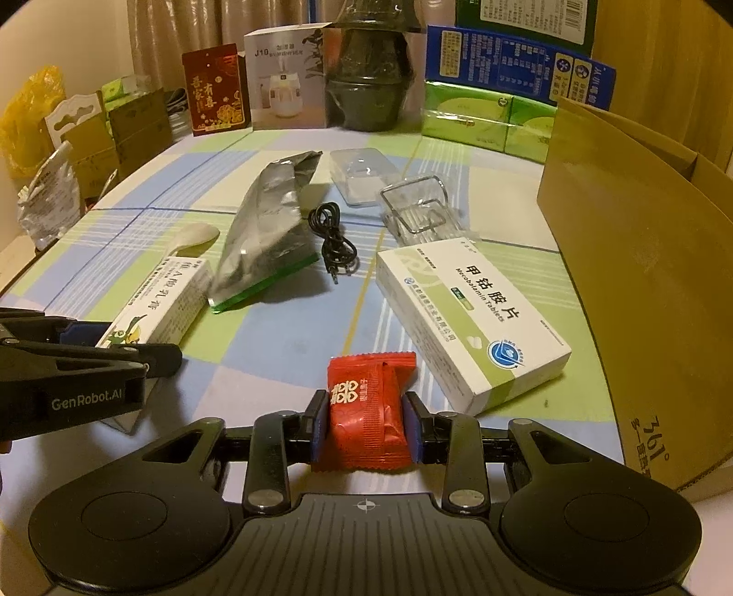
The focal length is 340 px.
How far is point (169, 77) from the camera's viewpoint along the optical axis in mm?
1243

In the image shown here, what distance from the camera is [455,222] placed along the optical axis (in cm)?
26.8

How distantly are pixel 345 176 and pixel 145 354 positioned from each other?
27.4 cm

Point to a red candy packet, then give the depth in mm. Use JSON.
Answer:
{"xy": [367, 413], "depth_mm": 128}

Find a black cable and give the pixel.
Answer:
(335,243)

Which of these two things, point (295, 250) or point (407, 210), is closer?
point (295, 250)

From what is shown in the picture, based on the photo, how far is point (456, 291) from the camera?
19.9 centimetres

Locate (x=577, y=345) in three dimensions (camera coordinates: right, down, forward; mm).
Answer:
(143, 19, 201)

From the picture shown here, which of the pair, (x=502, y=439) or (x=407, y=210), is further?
(x=407, y=210)

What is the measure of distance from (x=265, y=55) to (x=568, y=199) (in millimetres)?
484

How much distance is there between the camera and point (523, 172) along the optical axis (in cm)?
40.4

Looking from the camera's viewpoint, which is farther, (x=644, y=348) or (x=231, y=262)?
(x=231, y=262)

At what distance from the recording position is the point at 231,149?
0.450 meters

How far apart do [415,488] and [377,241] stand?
0.651ft

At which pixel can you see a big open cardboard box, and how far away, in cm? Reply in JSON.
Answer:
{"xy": [642, 257], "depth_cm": 14.4}

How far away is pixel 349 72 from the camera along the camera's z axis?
0.412 m

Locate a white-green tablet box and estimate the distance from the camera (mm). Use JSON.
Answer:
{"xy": [467, 317], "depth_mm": 184}

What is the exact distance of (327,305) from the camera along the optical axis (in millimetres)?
225

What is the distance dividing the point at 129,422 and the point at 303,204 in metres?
0.251

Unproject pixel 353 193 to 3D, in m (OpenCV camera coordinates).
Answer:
(-0.012, -0.124, 0.327)

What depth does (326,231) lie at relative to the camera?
10.71 inches
